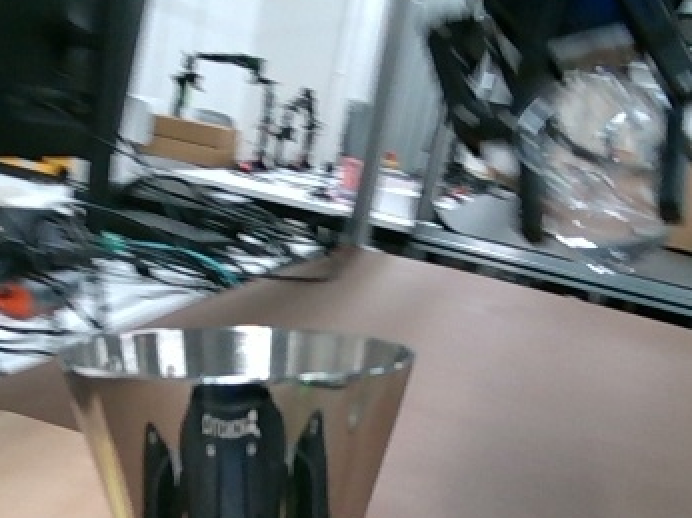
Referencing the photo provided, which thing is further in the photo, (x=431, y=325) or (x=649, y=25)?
(x=431, y=325)

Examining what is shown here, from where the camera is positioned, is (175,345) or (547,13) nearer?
(175,345)

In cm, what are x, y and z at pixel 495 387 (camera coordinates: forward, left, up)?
(75.9, -14.5, -12.6)

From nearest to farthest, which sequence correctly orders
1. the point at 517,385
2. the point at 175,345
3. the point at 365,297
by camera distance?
the point at 175,345 < the point at 517,385 < the point at 365,297

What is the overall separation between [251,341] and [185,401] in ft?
0.201

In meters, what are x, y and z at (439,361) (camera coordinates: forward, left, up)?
(0.814, -0.097, -0.108)

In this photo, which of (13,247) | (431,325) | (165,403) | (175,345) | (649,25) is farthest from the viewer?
(431,325)

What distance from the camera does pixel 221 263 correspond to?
3.401ft

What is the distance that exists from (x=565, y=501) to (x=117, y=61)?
75.5 centimetres

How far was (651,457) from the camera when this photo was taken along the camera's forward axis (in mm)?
657

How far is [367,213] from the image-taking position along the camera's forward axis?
1.397m

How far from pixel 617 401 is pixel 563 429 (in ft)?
0.490

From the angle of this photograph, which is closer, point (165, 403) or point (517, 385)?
point (165, 403)

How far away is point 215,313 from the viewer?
2.668 ft

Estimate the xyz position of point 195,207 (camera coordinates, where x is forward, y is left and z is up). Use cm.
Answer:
(116.8, 22.8, 7.7)

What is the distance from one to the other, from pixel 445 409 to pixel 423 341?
0.688 ft

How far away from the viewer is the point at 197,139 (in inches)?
102.34

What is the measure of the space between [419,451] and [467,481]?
0.157 ft

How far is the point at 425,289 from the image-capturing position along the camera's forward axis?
3.930ft

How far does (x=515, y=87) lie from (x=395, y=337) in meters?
0.528

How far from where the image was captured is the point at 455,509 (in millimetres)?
486

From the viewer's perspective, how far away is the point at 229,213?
122.4cm

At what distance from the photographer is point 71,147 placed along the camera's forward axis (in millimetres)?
1037
